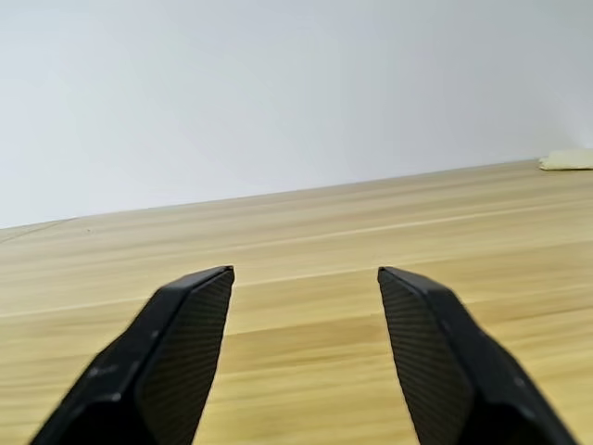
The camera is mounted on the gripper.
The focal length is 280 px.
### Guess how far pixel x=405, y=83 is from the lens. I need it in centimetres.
Roughly 61 cm from the viewpoint.

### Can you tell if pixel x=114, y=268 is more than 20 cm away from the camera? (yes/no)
yes

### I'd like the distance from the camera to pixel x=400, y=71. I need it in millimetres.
It's 597 mm away.

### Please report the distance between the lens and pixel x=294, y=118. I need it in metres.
It's about 0.61 m away.

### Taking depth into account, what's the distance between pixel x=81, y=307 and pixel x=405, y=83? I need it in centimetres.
Around 68 cm.

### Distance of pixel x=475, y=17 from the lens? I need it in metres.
Somewhere near 0.57 m.

